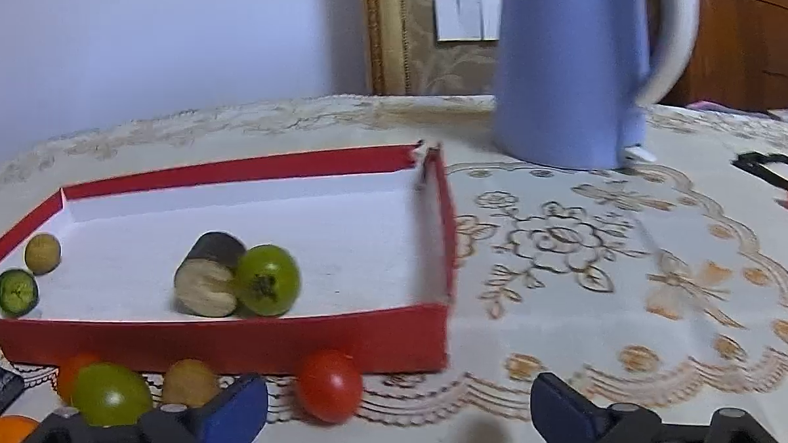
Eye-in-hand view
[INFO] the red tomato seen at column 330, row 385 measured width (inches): 1.0
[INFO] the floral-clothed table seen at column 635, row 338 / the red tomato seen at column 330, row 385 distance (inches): 5.4
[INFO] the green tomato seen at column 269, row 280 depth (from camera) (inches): 8.6
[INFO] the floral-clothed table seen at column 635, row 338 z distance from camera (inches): 8.0
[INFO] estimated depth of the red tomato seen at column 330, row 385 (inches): 6.7
